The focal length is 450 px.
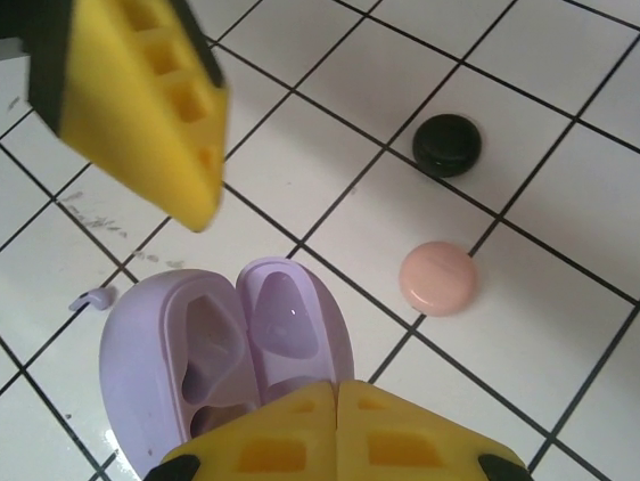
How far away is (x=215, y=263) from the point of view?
13.19 inches

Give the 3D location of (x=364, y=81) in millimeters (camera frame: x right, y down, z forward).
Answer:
(38, -132, 374)

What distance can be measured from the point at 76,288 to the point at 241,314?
294mm

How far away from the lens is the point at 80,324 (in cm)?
33.5

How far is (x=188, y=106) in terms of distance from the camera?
11.7 cm

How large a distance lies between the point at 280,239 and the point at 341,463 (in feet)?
0.90

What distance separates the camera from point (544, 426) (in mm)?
259

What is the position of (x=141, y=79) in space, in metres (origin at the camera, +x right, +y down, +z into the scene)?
(-0.042, -0.038, 0.105)

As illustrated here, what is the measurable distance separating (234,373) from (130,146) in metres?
0.07

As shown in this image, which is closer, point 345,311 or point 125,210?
point 345,311

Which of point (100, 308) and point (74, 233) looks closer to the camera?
point (100, 308)

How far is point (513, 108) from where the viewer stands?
34.1 centimetres

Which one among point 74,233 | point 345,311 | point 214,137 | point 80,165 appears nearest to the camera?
point 214,137

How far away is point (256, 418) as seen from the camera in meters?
0.07

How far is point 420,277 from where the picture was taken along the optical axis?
285mm

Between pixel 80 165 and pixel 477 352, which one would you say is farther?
pixel 80 165

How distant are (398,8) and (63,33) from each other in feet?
1.16

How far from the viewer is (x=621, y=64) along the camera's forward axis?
34.0 cm

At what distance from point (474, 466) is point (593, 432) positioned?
25.1cm

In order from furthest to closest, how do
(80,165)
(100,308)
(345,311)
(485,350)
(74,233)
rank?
(80,165) → (74,233) → (100,308) → (345,311) → (485,350)

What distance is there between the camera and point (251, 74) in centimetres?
39.8

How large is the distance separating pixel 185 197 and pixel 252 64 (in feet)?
1.06

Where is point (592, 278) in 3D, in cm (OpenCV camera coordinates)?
(17.6, 2.5, 28.5)
